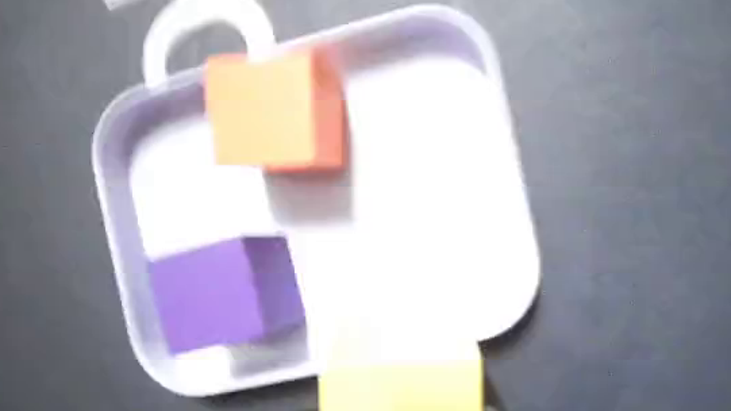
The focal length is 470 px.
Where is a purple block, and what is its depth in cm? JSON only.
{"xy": [231, 311], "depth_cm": 11.5}
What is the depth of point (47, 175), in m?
0.154
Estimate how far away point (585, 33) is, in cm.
13.4
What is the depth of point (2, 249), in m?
0.154
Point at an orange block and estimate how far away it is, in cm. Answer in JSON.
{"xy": [276, 111], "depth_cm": 11.7}
